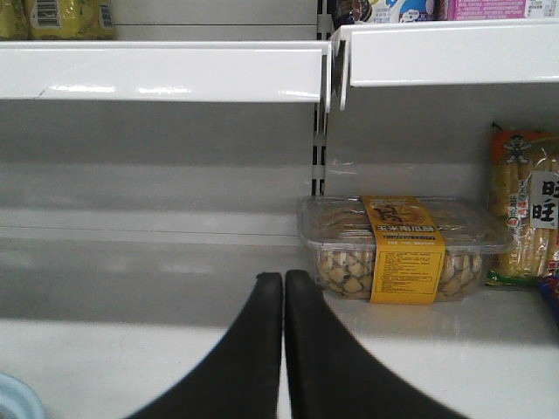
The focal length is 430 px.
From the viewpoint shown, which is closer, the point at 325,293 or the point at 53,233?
the point at 325,293

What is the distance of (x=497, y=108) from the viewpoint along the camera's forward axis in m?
0.557

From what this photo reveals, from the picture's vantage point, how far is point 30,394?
0.327 meters

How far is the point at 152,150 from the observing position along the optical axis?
62.0 centimetres

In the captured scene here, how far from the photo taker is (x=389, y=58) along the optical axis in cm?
21.2

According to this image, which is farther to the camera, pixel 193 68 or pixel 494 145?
pixel 494 145

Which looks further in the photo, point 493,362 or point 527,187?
point 527,187

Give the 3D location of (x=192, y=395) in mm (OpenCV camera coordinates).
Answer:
(-12, 29, 63)

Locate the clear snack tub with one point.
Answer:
(406, 253)

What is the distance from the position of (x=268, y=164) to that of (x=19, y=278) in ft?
1.199

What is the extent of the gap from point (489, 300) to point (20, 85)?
512 mm

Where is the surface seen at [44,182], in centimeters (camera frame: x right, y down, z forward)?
(-35.1, -1.9, 65.5)

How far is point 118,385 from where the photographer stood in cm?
39.6

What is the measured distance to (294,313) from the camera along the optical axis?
0.303 ft

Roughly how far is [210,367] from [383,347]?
0.402 m

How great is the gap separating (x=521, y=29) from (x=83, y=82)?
0.736 ft

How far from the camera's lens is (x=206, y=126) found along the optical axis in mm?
601

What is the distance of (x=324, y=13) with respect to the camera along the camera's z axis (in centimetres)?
53.9
